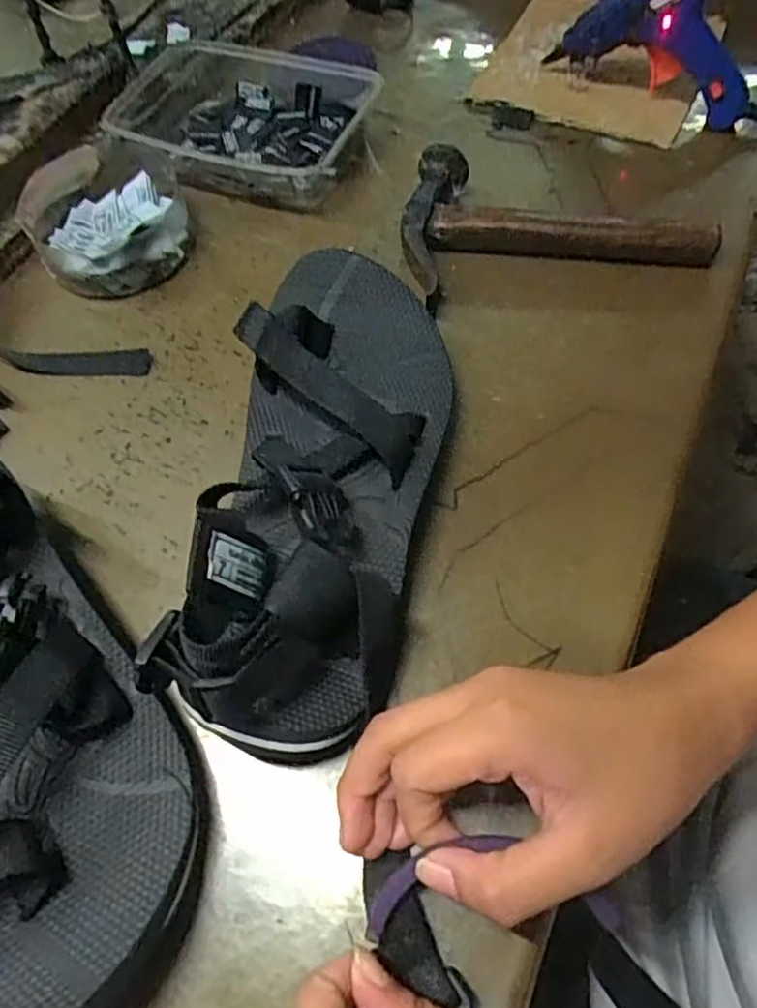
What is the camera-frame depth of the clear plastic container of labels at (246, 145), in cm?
47.2
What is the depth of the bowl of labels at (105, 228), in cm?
43.0
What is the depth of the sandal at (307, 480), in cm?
31.2
